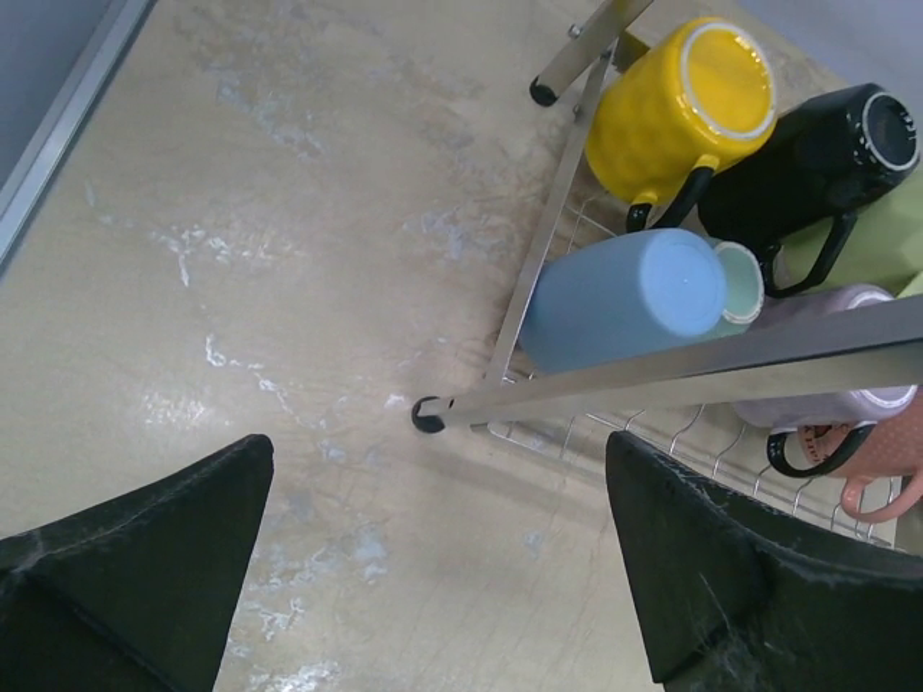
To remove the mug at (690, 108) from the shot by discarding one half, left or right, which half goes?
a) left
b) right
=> b
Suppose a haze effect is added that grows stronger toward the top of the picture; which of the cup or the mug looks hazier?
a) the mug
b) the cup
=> a
